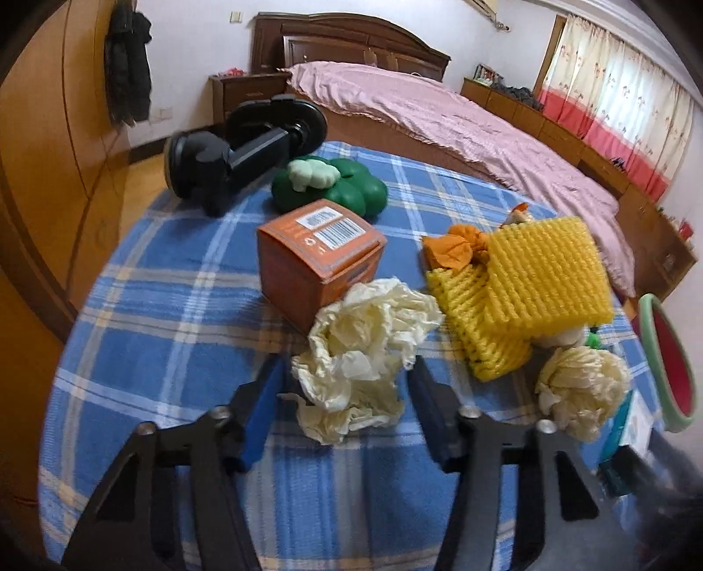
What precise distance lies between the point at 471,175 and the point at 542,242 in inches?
29.24

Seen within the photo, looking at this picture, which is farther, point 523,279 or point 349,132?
point 349,132

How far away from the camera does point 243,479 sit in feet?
0.292

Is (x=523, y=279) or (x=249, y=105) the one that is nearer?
(x=523, y=279)

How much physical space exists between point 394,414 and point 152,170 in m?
1.872

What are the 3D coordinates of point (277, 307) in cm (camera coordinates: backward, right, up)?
(-14.4, -3.9, -0.9)

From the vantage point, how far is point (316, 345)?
0.328ft

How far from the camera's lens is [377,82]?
1318 mm

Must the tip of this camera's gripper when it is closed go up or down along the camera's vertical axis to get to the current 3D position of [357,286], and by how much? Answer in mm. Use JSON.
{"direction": "up", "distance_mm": 37}

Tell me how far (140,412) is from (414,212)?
0.255 metres

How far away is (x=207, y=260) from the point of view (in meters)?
0.161

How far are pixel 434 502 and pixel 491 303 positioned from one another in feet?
0.362

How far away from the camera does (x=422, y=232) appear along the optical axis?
220mm

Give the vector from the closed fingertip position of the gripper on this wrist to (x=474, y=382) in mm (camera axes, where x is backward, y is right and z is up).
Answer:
(-7, 73, -18)

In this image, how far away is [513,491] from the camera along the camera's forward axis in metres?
0.094

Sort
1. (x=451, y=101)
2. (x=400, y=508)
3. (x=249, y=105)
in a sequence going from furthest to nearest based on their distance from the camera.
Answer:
(x=451, y=101), (x=249, y=105), (x=400, y=508)

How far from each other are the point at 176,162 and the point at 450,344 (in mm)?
237

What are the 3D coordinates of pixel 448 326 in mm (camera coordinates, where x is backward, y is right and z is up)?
(-159, 63, -22)

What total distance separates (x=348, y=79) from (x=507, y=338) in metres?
1.693

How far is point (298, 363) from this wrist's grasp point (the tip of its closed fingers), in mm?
35

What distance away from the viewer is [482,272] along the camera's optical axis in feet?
0.565

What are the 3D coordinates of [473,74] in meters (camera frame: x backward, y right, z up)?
(-2.344, 1.605, 2.777)

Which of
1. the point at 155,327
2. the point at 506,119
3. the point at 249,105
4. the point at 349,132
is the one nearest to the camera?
the point at 155,327

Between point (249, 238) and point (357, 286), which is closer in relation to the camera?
point (357, 286)

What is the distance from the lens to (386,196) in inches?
8.31

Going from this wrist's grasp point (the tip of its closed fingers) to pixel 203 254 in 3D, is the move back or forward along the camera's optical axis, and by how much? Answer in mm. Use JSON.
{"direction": "forward", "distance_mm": 33}

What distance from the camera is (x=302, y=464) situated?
3.89 inches
